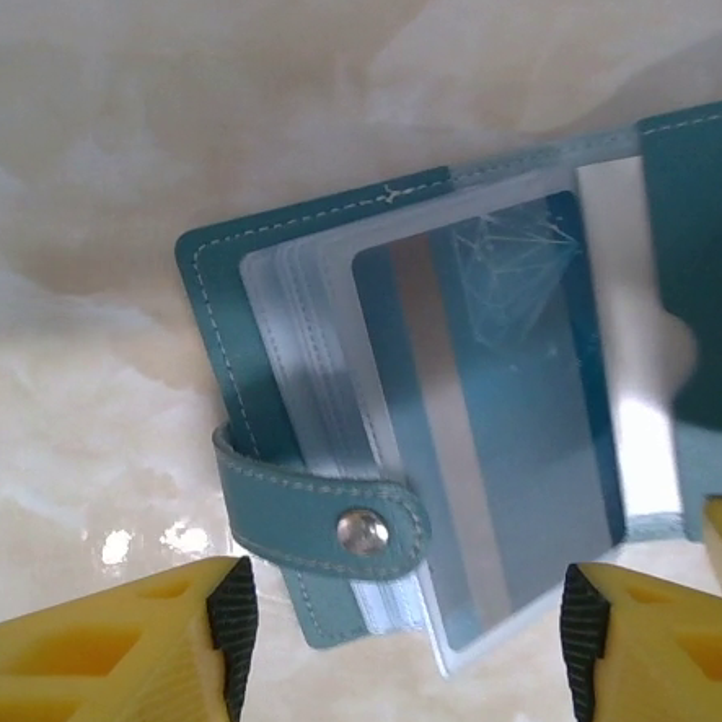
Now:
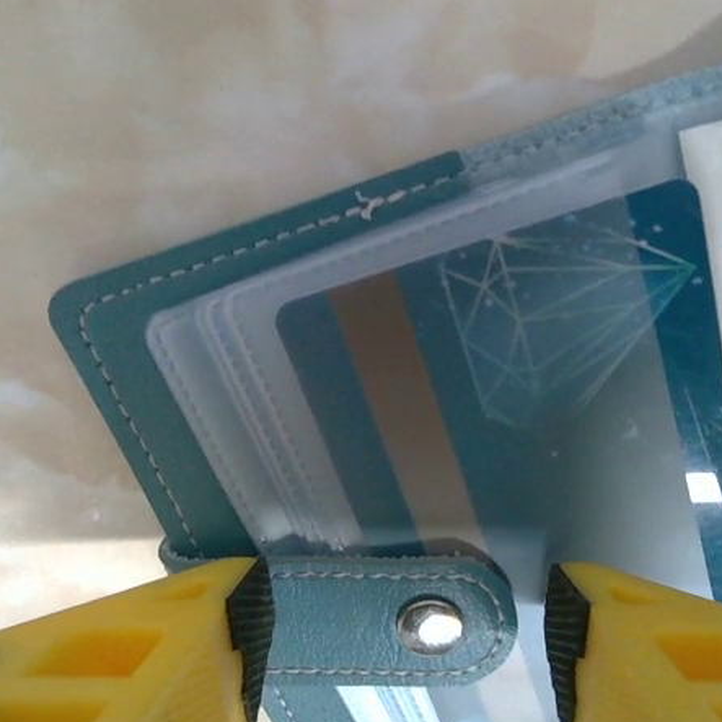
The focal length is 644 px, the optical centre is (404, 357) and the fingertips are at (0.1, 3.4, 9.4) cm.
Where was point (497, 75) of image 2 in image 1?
[469, 126]
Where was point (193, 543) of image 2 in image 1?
[251, 438]
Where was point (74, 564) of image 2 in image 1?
[153, 453]
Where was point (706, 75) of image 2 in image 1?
[591, 135]
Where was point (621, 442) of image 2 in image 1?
[547, 359]
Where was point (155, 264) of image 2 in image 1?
[249, 222]
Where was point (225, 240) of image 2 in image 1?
[296, 210]
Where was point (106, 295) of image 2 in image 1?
[214, 240]
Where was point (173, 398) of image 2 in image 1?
[253, 317]
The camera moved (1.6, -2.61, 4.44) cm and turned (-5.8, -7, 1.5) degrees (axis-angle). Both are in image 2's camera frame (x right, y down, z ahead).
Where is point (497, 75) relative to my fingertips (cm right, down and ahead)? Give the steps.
In image 1: (469, 126)
Lens distortion: small
Corrected for the turn = (469, 126) rotated by (5.8, 7, -1.5) degrees = (547, 41)
Parallax in x = 547 - 497 = 50 px
Pixels from centre = 547 - 404 = 143 px
Depth = (focal length * move right - pixels from centre * move ahead) / parallax = (644 * 1.6 - 143 * 4.44) / 50 = (1030.4 - 634.92) / 50 = 395.48 / 50 = 7.9 cm
Right of the camera = (x - centre x) * depth / focal length = (497 - 404) * 7.9 / 644 = 1.1 cm
Down from the camera = (y - centre y) * depth / focal length = (75 - 357) * 7.9 / 644 = -3.5 cm
Offset = (right, down, depth) - fingertips = (1.1, -3.5, 7.9) - (0.1, 3.4, 9.4) = (1.0, -6.9, -1.5) cm
Would the fingertips close on that exact spot? no
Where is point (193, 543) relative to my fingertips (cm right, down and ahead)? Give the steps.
In image 1: (251, 438)
Lens distortion: small
Corrected for the turn = (251, 438) rotated by (5.8, 7, -1.5) degrees = (334, 374)
Parallax in y = 374 - 543 = -169 px
Pixels from centre = 374 - 357 = 17 px
Depth = (focal length * move down - pixels from centre * move ahead) / parallax = (644 * (-2.61) - 17 * 4.44) / (-169) = (-1680.84 - 75.48) / (-169) = -1756.32 / (-169) = 10.4 cm
Right of the camera = (x - centre x) * depth / focal length = (193 - 404) * 10.4 / 644 = -3.4 cm
Down from the camera = (y - centre y) * depth / focal length = (543 - 357) * 10.4 / 644 = 3.0 cm
Offset = (right, down, depth) - fingertips = (-3.4, 3.0, 10.4) - (0.1, 3.4, 9.4) = (-3.5, -0.4, 1.0) cm
Would the fingertips close on that exact spot? maybe
